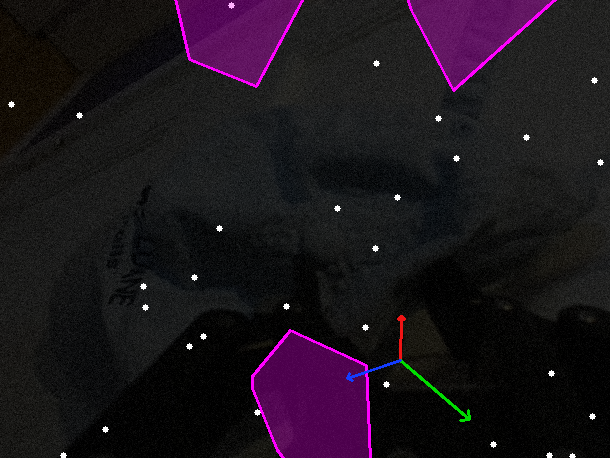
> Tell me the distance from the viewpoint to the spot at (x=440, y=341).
18.8 cm
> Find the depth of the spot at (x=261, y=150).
19.6 cm
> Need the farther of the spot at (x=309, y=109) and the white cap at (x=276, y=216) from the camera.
the spot at (x=309, y=109)
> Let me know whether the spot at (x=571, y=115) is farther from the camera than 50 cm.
no
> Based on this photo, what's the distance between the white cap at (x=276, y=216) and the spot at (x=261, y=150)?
3.9 cm
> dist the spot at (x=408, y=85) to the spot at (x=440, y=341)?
23.2 cm
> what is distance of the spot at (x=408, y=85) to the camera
35.9 cm
